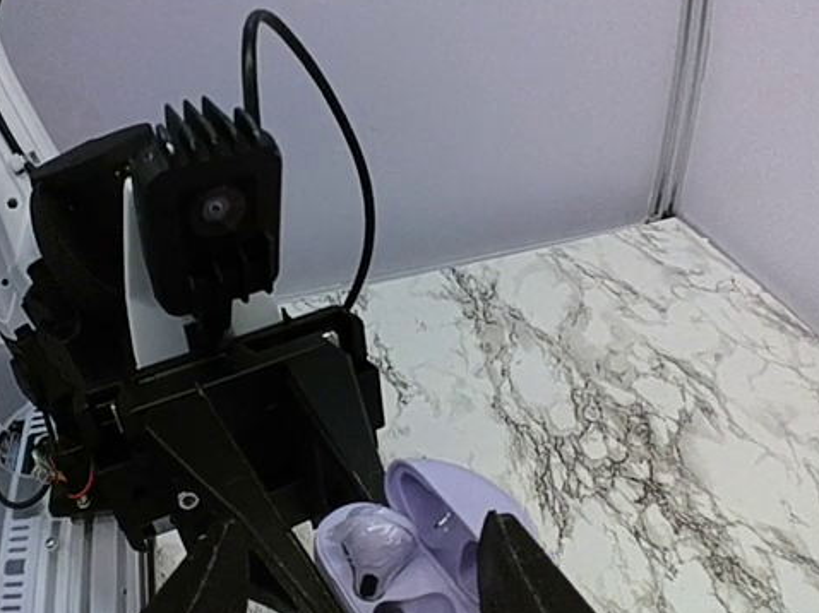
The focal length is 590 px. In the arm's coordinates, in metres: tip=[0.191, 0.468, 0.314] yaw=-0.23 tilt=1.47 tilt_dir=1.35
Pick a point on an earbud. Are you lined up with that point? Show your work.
Earbud: pixel (379, 543)
Spot straight below the gripper: (370, 595)
Offset right in the image ≈ 0.003 m
Offset up in the image ≈ 0.010 m
Image right, in the arm's axes = (cos(yaw), sin(yaw)) = (cos(-0.23), sin(-0.23)) = (0.974, -0.228)
Image up, in the arm's axes = (-sin(yaw), cos(yaw)) = (0.228, 0.974)
Move = offset right * image right + offset up * image up = 0.003 * (0.974, -0.228) + 0.010 * (0.228, 0.974) = (0.005, 0.009) m
Goal = tip + move = (0.191, 0.468) + (0.005, 0.009) = (0.196, 0.477) m
Distance to move = sqrt(0.005^2 + 0.009^2) = 0.010 m
Lined up (within 0.02 m)? 0.010 < 0.02, so yes
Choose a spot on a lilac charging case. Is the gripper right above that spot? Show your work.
Lilac charging case: pixel (448, 500)
Spot straight below the gripper: (370, 595)
Offset right in the image ≈ 0.017 m
Offset up in the image ≈ 0.015 m
Image right, in the arm's axes = (cos(yaw), sin(yaw)) = (cos(-0.23), sin(-0.23)) = (0.974, -0.228)
Image up, in the arm's axes = (-sin(yaw), cos(yaw)) = (0.228, 0.974)
Move = offset right * image right + offset up * image up = 0.017 * (0.974, -0.228) + 0.015 * (0.228, 0.974) = (0.020, 0.011) m
Goal = tip + move = (0.191, 0.468) + (0.020, 0.011) = (0.211, 0.479) m
Distance to move = sqrt(0.020^2 + 0.011^2) = 0.023 m
Lined up (within 0.02 m)? 0.023 >= 0.02, so no
